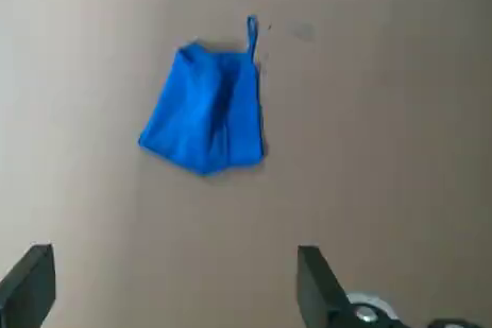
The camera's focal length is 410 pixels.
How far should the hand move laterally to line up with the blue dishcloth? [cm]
1.0 centimetres right
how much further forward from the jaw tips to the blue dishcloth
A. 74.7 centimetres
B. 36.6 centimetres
B. 36.6 centimetres
